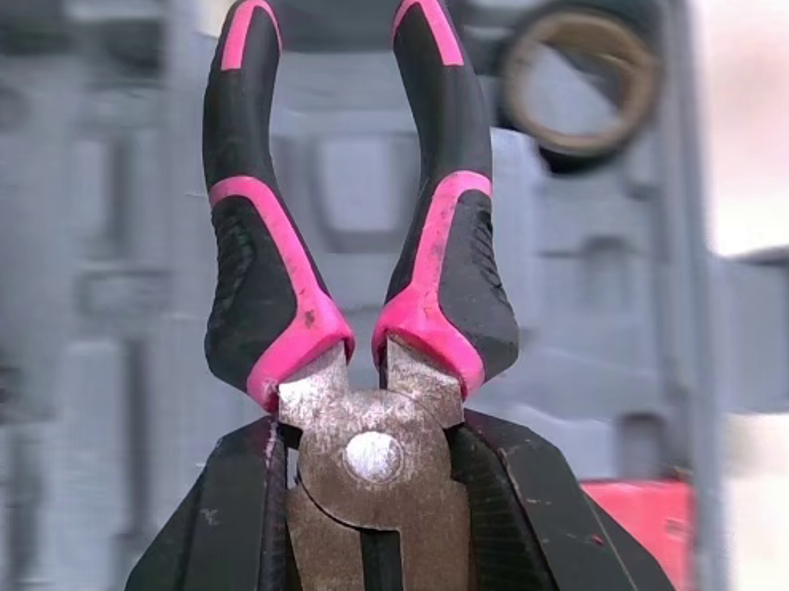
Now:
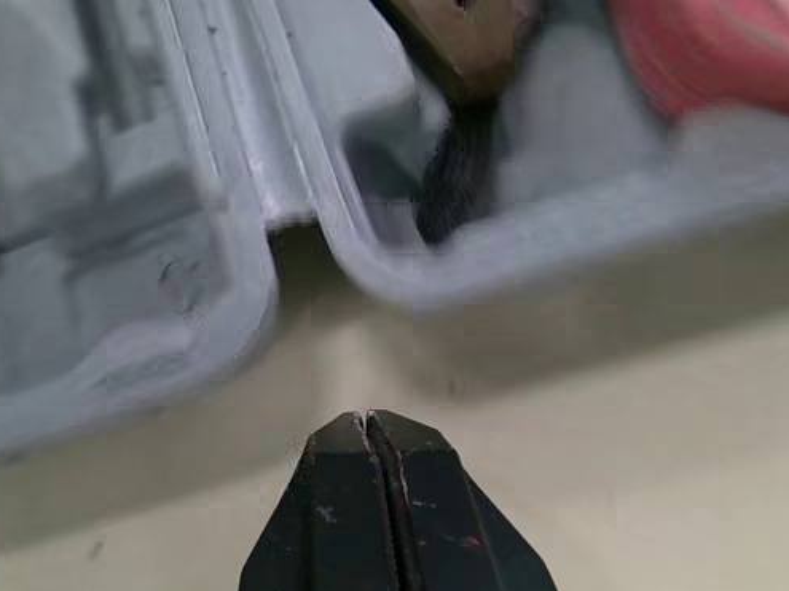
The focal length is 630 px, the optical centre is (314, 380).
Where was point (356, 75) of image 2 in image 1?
hidden
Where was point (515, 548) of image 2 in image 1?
on the gripper
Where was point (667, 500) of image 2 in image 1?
out of view
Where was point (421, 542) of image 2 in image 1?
on the gripper
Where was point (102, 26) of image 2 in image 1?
[149, 462]
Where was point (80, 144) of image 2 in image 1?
[116, 563]
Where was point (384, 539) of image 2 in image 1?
on the gripper
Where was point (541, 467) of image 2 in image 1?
out of view
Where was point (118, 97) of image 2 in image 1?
[148, 524]
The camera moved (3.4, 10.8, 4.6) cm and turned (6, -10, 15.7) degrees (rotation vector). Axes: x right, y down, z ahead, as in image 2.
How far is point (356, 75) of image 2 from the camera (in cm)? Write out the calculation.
Match in image 1: hidden, so can't triangulate
Estimated depth ~ 10.0 cm
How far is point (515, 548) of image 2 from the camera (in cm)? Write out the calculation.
Match in image 1: it moves with the camera, so can't triangulate
Estimated depth ~ 6.7 cm
